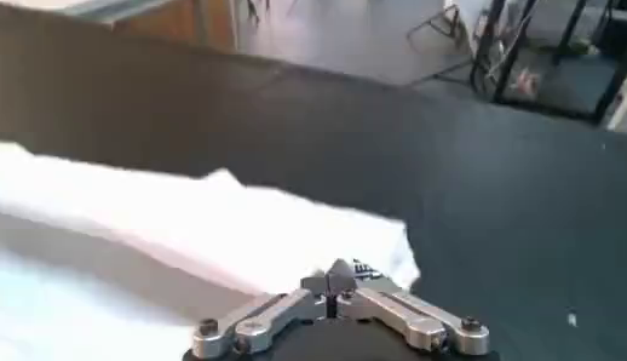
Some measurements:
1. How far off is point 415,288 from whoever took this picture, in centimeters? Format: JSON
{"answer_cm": 28.8}
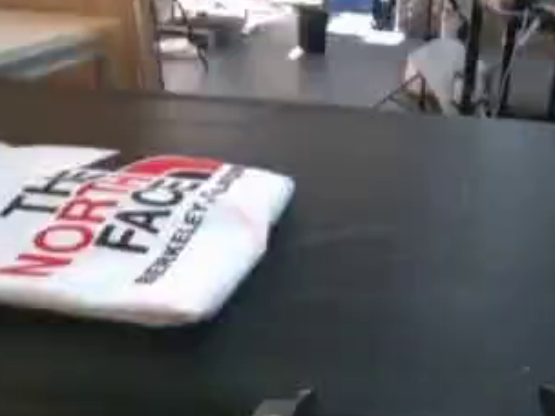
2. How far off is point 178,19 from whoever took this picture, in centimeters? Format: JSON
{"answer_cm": 546.2}
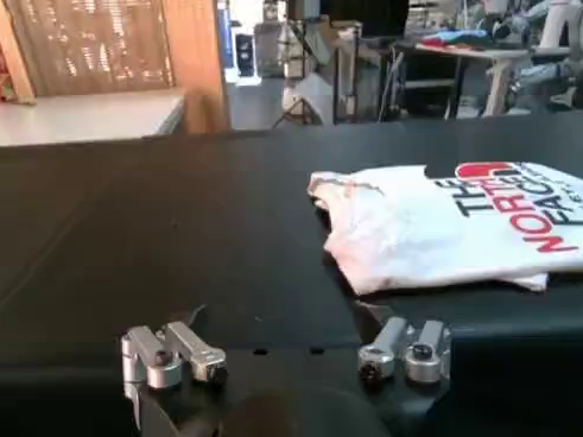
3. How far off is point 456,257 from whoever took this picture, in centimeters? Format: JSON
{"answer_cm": 35.1}
